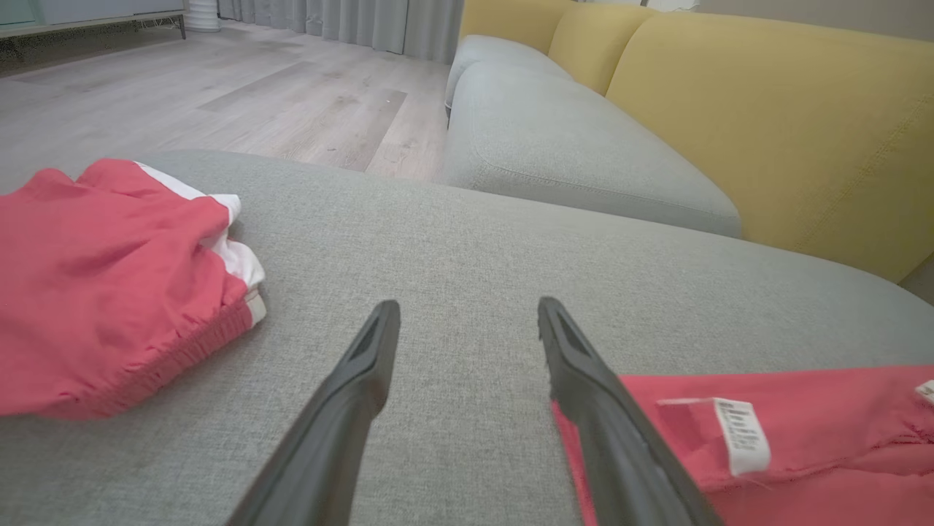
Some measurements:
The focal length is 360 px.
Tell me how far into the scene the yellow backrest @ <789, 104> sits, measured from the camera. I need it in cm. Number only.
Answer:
66.5
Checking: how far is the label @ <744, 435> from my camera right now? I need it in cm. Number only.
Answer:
17.9
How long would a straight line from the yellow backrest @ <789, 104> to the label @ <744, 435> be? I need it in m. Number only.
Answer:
0.807
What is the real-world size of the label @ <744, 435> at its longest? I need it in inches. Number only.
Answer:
1.5
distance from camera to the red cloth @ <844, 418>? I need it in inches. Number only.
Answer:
7.3
